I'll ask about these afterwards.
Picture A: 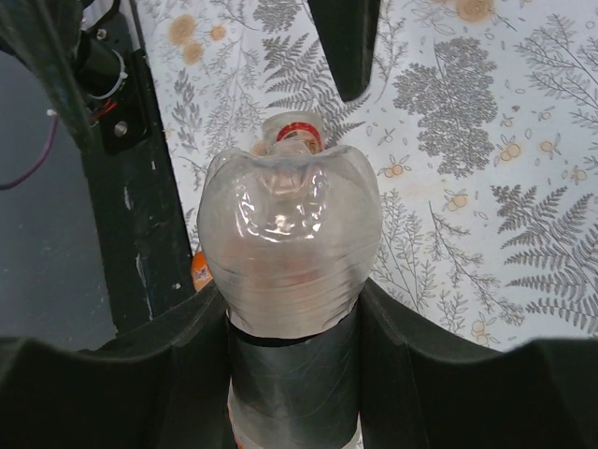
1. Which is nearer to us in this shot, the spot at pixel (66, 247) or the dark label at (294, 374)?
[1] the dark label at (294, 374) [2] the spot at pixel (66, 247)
[1]
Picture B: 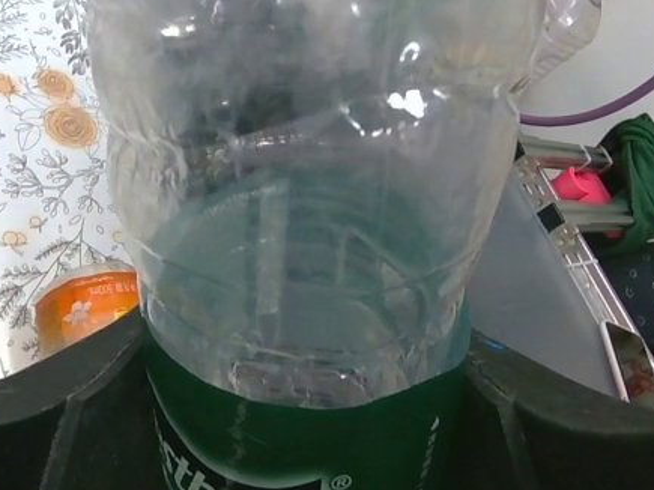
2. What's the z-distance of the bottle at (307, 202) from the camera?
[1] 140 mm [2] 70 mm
[2]
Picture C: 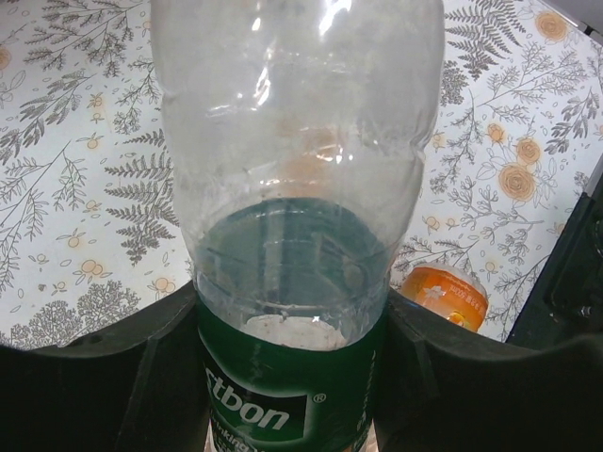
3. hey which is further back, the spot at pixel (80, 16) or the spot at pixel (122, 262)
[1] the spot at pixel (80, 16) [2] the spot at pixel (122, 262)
[1]
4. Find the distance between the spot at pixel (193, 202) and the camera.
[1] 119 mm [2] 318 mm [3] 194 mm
[2]
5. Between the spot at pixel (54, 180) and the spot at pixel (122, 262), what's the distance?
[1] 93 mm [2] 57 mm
[1]
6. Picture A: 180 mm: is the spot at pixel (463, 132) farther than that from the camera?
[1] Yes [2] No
[1]
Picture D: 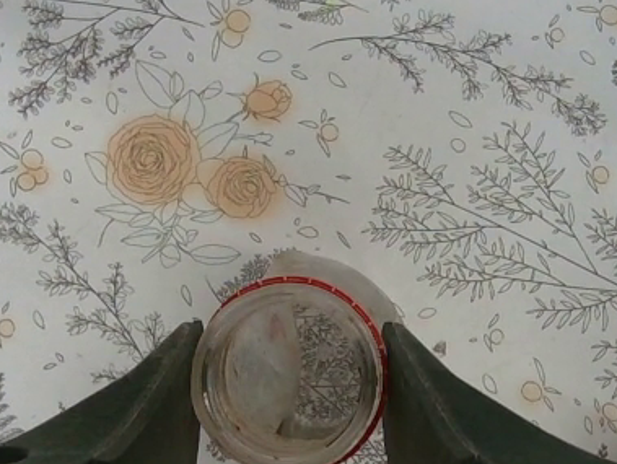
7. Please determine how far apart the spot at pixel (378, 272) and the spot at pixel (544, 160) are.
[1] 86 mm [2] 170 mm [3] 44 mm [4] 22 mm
[1]
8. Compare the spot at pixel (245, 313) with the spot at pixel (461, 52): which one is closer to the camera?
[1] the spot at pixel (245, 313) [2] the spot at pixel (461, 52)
[1]
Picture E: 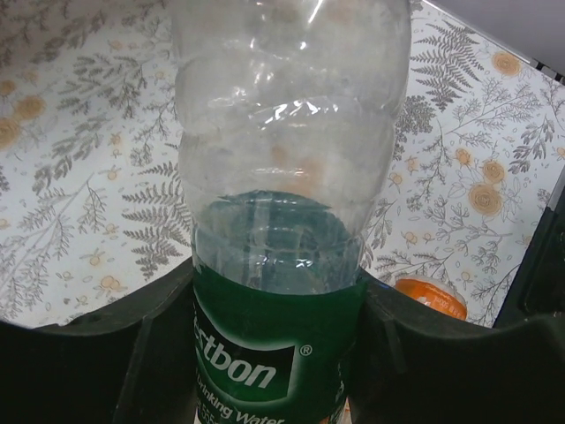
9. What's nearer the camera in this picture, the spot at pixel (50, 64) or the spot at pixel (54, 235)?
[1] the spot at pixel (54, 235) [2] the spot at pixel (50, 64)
[1]
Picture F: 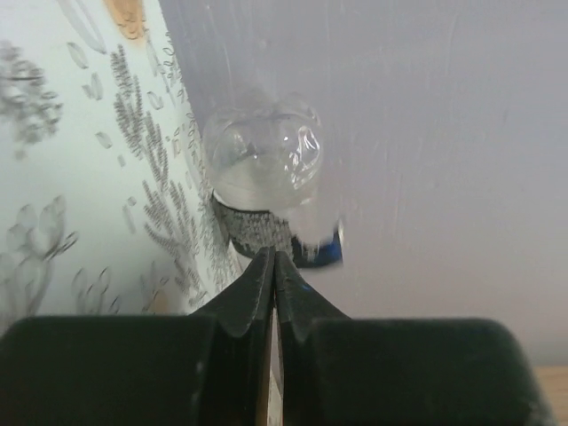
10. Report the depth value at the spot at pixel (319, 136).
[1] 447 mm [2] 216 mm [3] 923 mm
[2]
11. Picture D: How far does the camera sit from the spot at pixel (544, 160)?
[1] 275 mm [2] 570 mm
[1]
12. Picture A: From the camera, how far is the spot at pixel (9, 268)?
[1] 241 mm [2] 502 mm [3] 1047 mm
[2]
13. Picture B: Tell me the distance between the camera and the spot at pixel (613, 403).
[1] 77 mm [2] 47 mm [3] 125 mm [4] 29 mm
[1]
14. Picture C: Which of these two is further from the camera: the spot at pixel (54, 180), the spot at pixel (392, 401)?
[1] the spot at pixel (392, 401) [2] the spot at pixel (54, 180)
[2]
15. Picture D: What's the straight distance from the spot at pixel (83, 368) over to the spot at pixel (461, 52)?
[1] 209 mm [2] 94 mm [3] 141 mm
[1]
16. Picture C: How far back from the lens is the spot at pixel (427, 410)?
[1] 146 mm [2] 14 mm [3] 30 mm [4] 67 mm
[4]
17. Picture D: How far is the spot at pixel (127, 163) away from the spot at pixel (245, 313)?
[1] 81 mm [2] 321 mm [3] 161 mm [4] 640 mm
[3]
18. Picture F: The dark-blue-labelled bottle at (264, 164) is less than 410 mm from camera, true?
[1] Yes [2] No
[1]
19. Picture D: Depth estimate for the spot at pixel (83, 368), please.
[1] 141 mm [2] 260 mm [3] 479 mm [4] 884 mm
[2]
